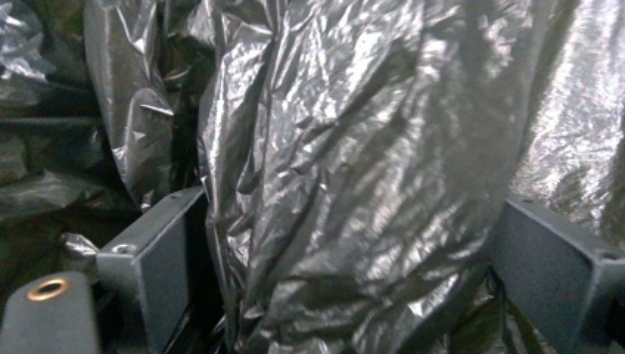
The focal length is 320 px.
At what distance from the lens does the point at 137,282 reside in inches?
2.42

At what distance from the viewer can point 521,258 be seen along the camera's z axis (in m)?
0.08

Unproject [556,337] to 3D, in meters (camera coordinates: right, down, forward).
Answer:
(0.054, 0.035, 0.070)

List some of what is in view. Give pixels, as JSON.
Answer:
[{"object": "bag", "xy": [347, 148]}]

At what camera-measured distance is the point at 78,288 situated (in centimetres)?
5.6

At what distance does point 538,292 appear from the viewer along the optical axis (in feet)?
0.24

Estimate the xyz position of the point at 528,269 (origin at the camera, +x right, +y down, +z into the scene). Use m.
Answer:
(0.053, 0.022, 0.077)

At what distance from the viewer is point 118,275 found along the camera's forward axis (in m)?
0.06

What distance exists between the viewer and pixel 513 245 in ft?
0.27

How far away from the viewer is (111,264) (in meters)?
0.06

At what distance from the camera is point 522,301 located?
0.08 meters
